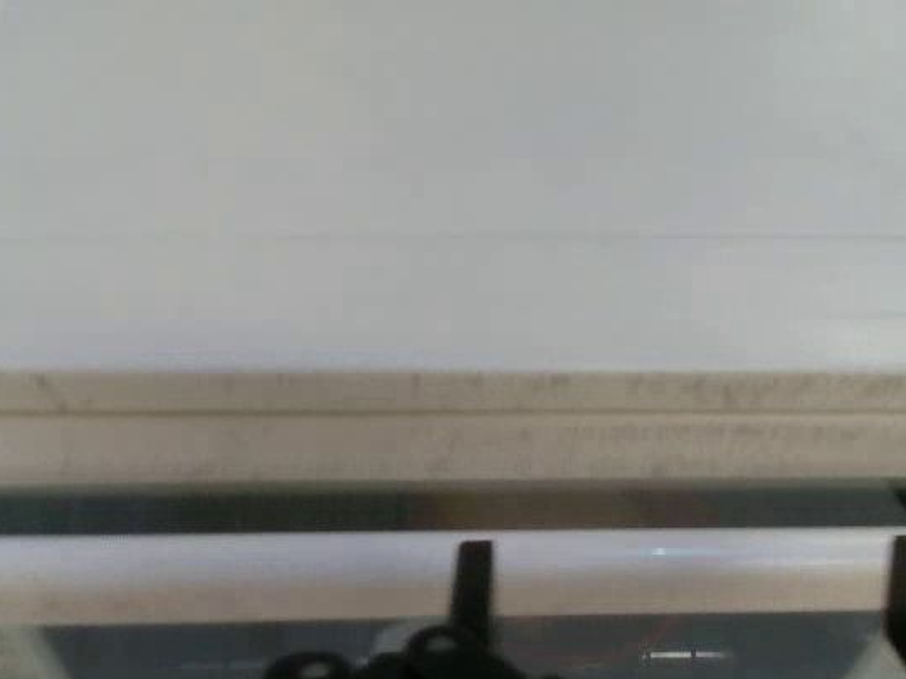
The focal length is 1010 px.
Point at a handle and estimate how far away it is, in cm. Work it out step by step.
Pixel: (219, 573)
Edges: (428, 532), (429, 613)
Span in pixels = √((429 − 428)² + (613 − 532)²) = 81 px
Real span ≈ 2.1 cm
Distance = focal length × real span ÷ span in pixels = 1010 × 2.1 ÷ 81 = 26.2 cm
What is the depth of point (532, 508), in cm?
31.7
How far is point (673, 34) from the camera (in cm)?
39.4
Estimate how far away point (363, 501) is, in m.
0.311
